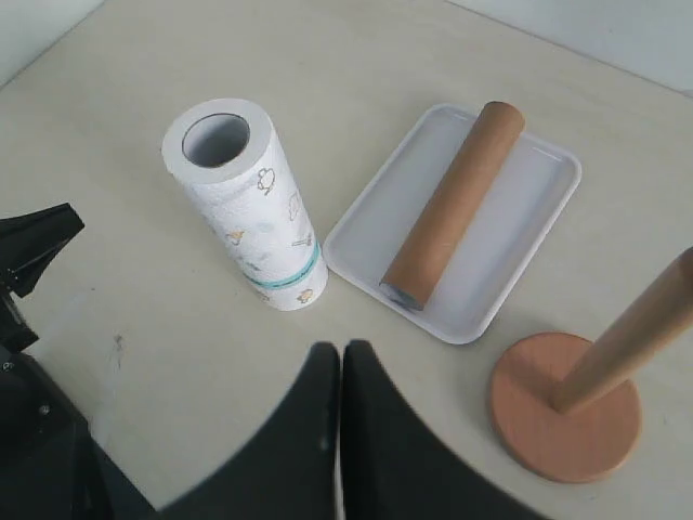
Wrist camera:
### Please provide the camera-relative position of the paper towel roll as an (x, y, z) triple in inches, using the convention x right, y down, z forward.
(-3.8, -2.7, 16.6)

